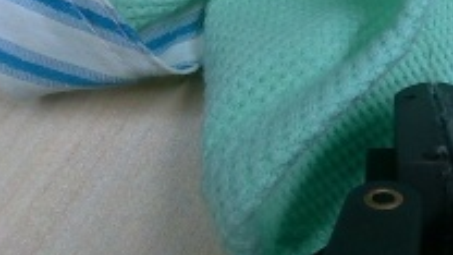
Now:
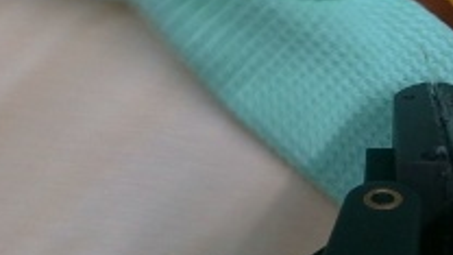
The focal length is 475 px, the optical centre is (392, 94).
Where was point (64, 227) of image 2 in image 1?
out of view
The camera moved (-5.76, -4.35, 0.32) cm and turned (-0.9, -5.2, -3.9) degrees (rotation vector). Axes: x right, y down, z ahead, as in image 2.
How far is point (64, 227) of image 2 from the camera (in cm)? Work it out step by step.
In image 1: out of view, so can't triangulate
Depth ~ 9.8 cm
